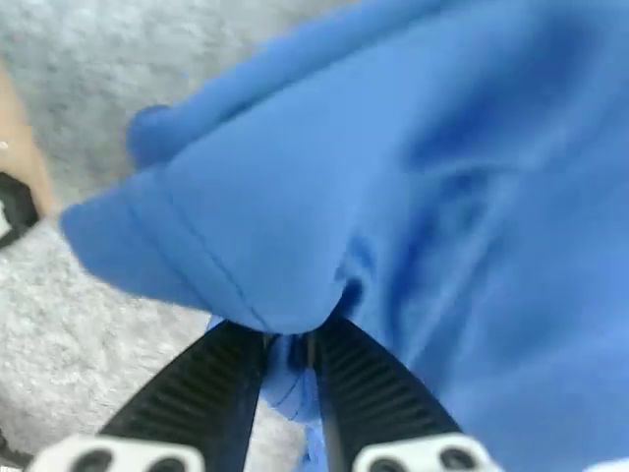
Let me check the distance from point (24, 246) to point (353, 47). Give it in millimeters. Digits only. 113
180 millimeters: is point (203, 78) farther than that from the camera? No.
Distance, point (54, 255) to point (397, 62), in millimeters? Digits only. 114
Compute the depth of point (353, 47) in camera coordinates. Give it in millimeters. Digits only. 87
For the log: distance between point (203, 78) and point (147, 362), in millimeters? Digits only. 107
